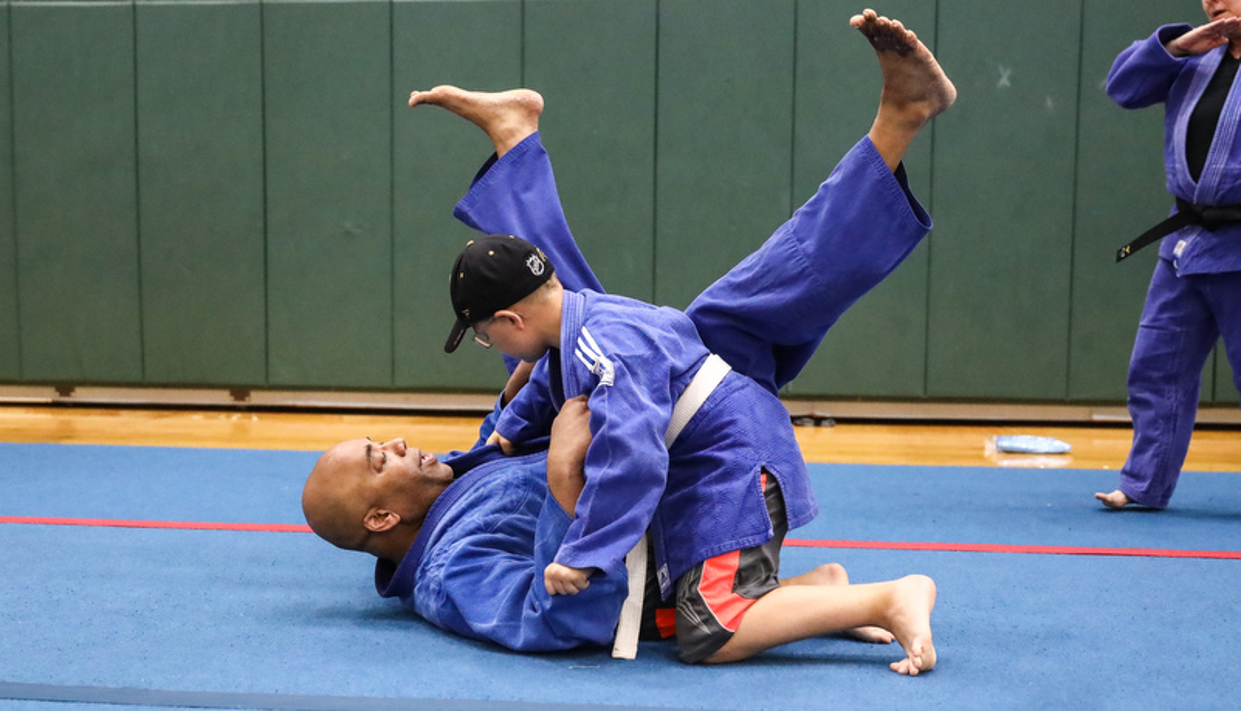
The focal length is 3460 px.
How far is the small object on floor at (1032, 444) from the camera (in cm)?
931.6
